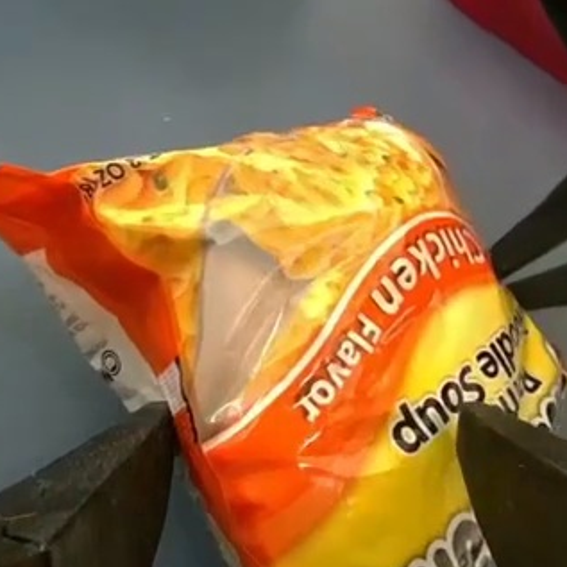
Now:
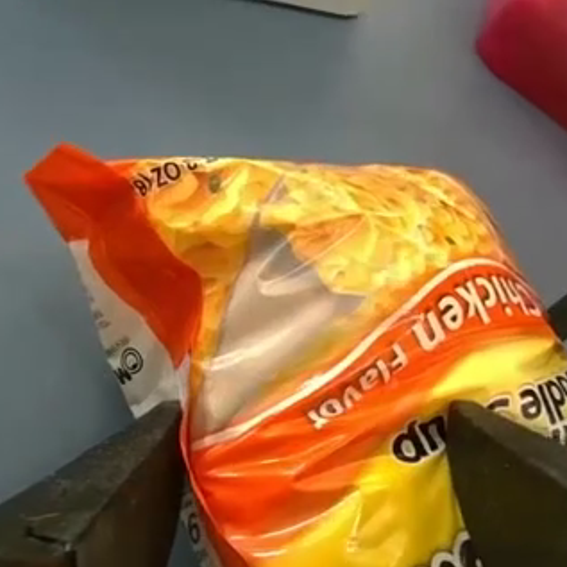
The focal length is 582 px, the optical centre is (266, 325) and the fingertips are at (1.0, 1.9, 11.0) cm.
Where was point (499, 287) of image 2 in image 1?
[447, 239]
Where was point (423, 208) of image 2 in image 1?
[367, 170]
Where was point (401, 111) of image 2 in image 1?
[363, 56]
